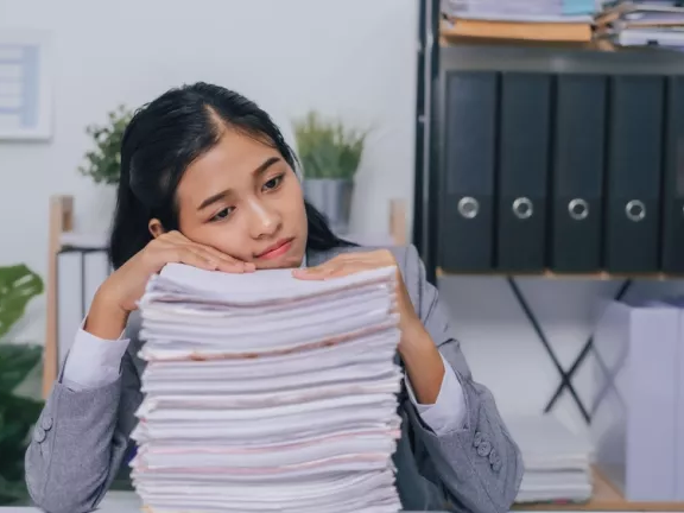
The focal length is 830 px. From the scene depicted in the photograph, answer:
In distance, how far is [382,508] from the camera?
2.00ft

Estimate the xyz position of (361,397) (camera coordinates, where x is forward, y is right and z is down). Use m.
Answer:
(0.59, 0.01, 0.10)

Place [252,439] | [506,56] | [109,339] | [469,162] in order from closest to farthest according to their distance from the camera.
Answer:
1. [252,439]
2. [109,339]
3. [469,162]
4. [506,56]

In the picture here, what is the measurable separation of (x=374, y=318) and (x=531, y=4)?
106cm

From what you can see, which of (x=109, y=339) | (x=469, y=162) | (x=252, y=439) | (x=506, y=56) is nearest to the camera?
(x=252, y=439)

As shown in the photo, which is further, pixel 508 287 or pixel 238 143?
pixel 508 287

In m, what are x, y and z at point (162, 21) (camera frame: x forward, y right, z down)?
(1.74, -0.38, -0.50)

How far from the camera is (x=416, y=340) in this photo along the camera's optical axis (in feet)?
2.43

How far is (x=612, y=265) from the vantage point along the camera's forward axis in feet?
4.98

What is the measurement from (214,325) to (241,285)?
0.12ft

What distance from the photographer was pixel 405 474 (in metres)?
1.12

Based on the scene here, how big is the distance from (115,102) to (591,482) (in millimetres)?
1236

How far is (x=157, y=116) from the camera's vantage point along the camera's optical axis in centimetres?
89

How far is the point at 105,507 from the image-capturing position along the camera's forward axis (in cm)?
70

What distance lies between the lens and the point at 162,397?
582 millimetres

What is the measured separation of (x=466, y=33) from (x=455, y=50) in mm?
308

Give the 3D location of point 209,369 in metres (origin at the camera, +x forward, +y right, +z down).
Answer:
(0.58, -0.09, 0.08)

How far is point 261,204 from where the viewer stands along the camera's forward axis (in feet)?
2.57

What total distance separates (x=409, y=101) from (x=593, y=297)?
595 mm

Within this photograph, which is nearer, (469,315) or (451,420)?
(451,420)

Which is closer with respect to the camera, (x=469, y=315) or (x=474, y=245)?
(x=474, y=245)

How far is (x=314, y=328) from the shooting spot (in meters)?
0.58

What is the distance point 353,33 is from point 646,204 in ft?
2.29
